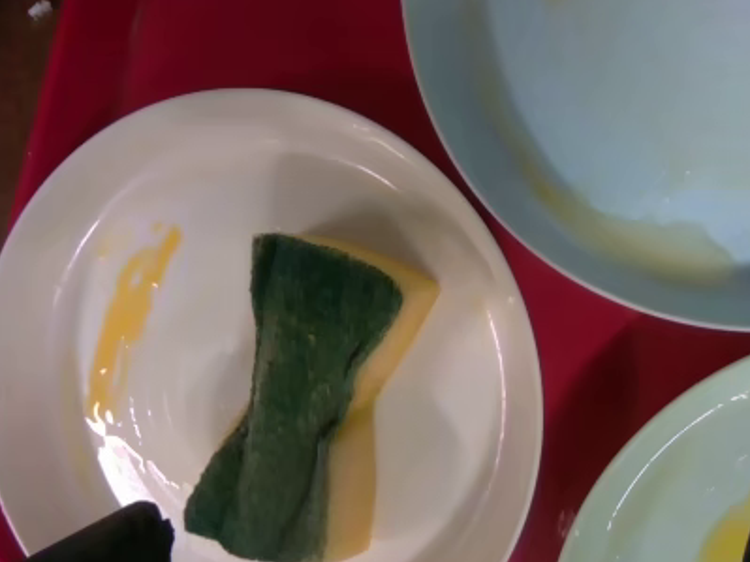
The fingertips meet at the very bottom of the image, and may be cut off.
hand lined up w/ the plate at (230, 164) to within 3.9 centimetres? True or false?
false
How far are the pincers' tips from the red tray at (164, 38)? Answer in centimeters.
20.0 centimetres.
Tell me how much farther the gripper must advance to line up with the plate at (230, 164). Answer in centimeters.
13.3 centimetres ahead.
